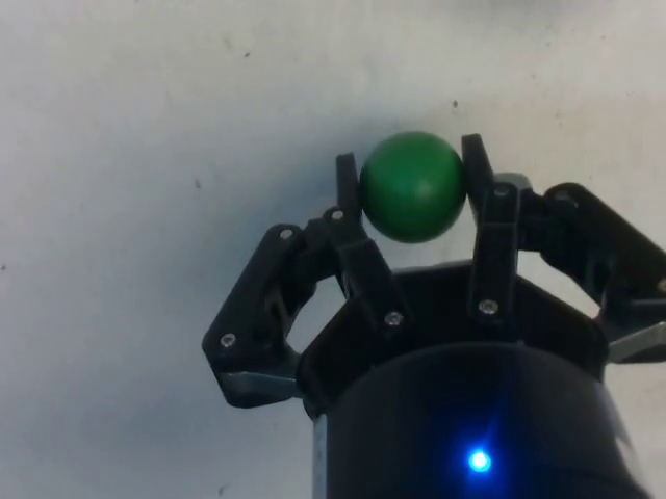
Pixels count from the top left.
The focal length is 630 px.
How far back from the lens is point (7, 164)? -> 29.7 cm.
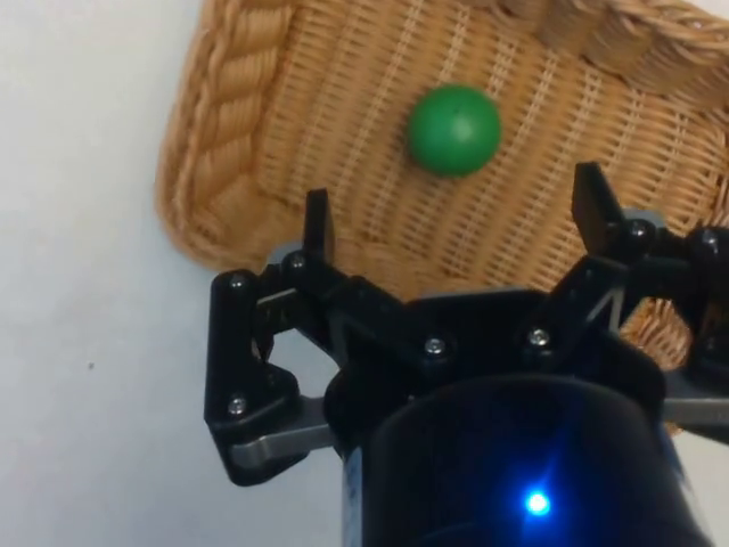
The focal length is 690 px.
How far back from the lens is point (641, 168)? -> 36.6 cm.
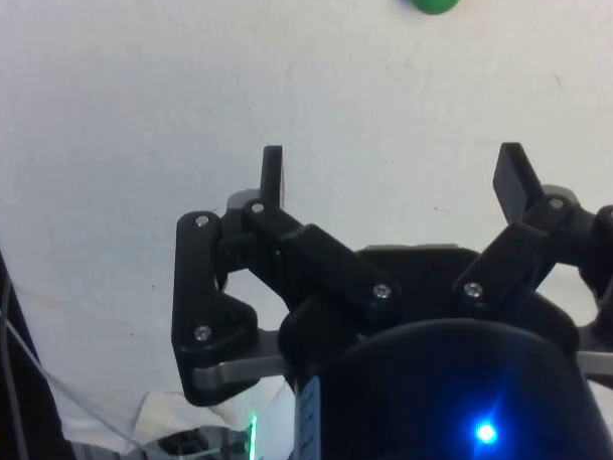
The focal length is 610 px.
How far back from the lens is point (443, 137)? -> 56.9 cm.
